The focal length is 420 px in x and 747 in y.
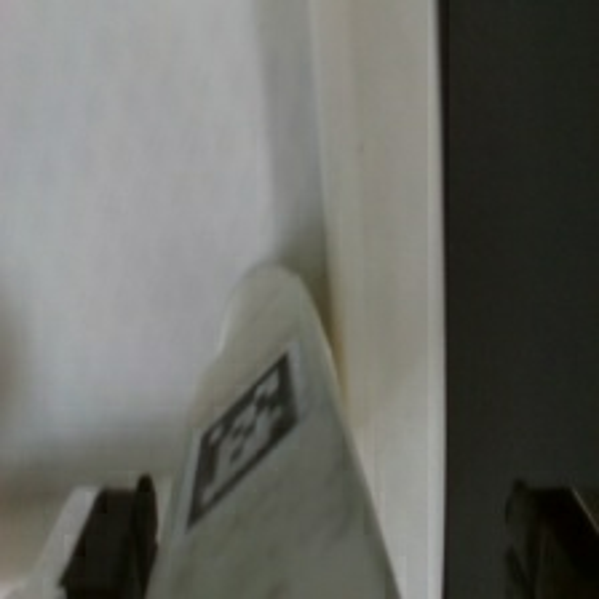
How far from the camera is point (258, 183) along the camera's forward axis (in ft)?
0.421

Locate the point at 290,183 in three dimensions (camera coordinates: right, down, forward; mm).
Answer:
(-4, -19, 129)

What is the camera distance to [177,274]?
12.9 centimetres

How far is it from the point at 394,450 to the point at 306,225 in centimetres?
4.5

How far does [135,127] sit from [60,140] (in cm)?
2.1

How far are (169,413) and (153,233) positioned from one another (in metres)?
0.032

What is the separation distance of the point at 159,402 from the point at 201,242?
0.106 ft

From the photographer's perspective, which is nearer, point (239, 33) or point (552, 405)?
point (239, 33)

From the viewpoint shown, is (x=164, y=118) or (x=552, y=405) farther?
(x=552, y=405)

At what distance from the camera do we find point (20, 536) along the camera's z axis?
131mm

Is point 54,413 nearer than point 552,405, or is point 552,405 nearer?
point 54,413

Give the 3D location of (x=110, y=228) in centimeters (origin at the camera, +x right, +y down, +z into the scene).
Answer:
(-5.7, -1.1, 12.5)

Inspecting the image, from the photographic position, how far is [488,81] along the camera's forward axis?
0.133 m

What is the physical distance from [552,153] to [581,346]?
4.2cm

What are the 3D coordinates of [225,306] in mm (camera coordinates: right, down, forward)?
(-24, 2, 132)

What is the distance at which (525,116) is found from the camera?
13.6 centimetres

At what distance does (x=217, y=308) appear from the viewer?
5.21 inches

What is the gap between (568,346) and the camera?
5.90 inches

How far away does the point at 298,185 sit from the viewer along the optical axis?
0.130m

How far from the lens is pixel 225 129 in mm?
125

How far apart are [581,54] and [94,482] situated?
0.557ft
